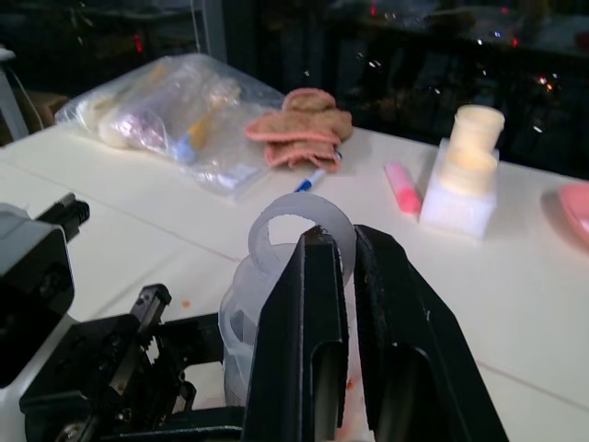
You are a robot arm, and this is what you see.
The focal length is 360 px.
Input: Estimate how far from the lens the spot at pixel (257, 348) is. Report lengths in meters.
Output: 0.061 m
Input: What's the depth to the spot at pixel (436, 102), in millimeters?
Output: 981 mm
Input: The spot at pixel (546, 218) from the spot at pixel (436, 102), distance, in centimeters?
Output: 60.8 cm
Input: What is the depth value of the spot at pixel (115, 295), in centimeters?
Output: 36.2 cm
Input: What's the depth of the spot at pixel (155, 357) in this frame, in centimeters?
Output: 16.2 cm
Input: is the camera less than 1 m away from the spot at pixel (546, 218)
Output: yep
